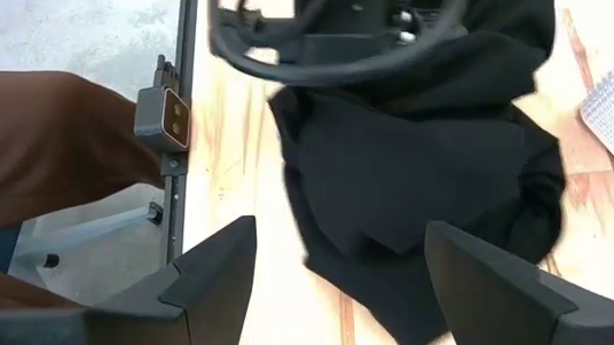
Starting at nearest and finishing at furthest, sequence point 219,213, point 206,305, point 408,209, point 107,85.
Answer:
point 206,305, point 408,209, point 219,213, point 107,85

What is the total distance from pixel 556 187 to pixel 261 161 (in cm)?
24.5

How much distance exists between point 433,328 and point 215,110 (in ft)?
0.88

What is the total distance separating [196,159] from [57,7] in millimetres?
1540

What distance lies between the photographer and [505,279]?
0.07 metres

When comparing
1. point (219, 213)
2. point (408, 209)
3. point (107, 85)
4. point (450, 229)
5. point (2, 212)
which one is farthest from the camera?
point (107, 85)

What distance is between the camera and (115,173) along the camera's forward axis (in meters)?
0.73

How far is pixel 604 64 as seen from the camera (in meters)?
0.33

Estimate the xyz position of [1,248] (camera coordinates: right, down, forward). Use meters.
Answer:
(-0.528, 0.131, 0.636)

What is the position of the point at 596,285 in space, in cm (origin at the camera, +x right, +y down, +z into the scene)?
(21.9, 8.6, 27.8)

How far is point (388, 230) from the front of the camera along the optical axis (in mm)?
264

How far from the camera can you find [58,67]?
1.35 meters

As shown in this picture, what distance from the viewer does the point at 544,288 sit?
6.6 cm

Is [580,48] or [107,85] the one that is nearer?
[580,48]

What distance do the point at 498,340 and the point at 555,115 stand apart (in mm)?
321

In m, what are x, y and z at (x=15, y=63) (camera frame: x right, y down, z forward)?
(-1.094, -0.408, 1.379)

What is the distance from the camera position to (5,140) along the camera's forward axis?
562 millimetres

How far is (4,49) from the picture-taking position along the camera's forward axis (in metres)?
1.41

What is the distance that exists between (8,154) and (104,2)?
3.625 feet

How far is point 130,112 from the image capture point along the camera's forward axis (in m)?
0.72

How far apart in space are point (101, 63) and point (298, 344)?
137.5 centimetres
